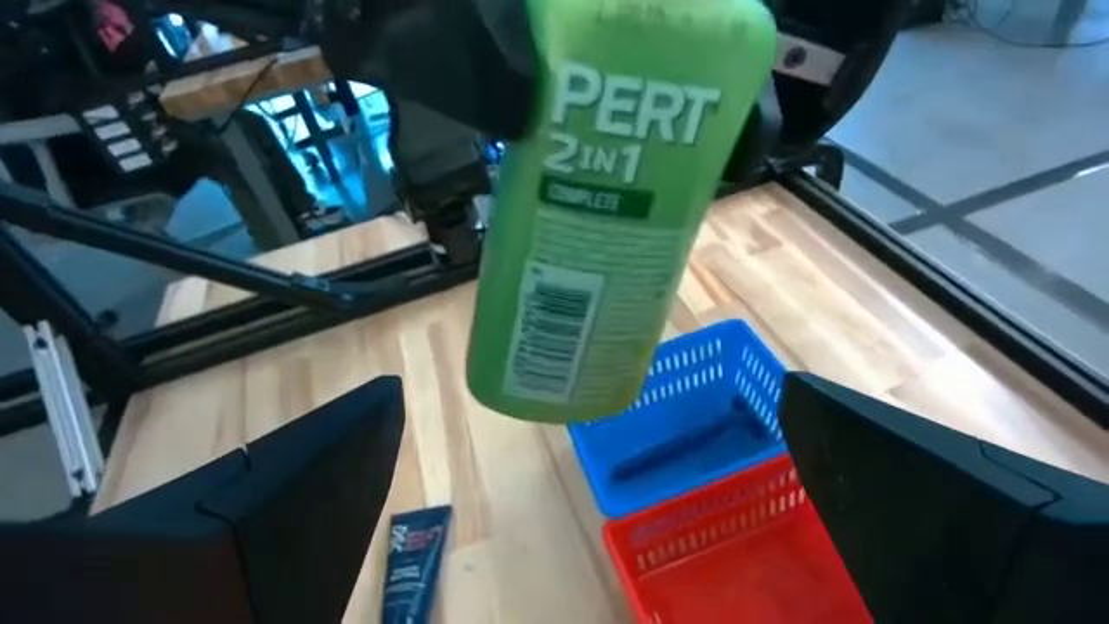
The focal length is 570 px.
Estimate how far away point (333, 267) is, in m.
0.662
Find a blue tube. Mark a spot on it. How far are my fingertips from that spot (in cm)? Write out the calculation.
Where the fingertips would meet: at (606, 408), depth ≈ 10.9 cm
Blue tube: at (411, 564), depth ≈ 37.3 cm
Ahead = object depth - fingertip depth = 37.3 - 10.9 = 26.4 cm
Right of the fingertips ≈ -10.3 cm
Down from the fingertips ≈ 14.9 cm
Total distance = √(ahead² + right² + down²) = √(26.4² + (-10.3)² + 14.9²) = 32.0 cm
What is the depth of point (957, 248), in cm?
180.4
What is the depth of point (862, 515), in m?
0.085
